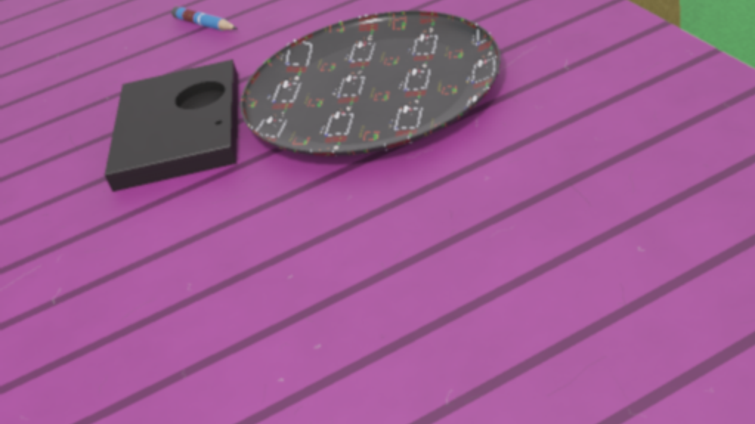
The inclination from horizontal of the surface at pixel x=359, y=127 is 0 deg.
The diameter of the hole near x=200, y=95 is 1.6 inches.
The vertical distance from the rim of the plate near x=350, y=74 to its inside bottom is 0.5 inches.
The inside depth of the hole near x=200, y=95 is 0.4 inches.
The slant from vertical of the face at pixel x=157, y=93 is 90 deg.
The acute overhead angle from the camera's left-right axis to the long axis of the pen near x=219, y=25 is 42 deg.
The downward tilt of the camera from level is 36 deg.
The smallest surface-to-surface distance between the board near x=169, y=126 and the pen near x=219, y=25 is 2.9 inches.
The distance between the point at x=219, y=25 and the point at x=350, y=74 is 6.6 inches.
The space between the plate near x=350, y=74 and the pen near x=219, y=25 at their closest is 3.2 inches.
